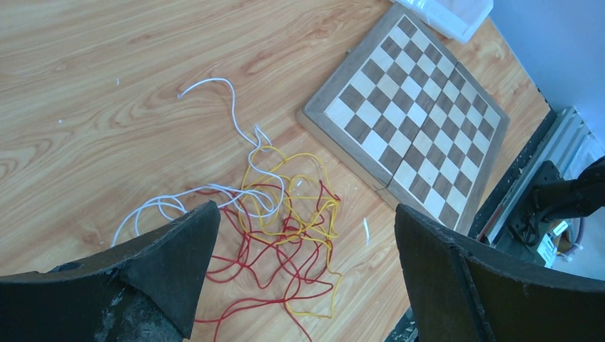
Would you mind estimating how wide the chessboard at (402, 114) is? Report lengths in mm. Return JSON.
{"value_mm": 284}
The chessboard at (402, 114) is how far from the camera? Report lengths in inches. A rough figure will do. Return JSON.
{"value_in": 17}
